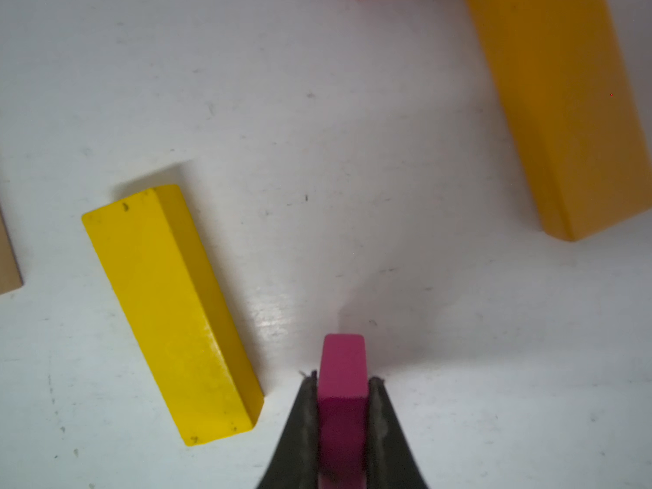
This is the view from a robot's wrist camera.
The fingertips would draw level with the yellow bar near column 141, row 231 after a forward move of 25 mm.
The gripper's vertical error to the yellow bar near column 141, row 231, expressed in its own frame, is 43 mm up.
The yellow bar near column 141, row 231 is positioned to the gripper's left.
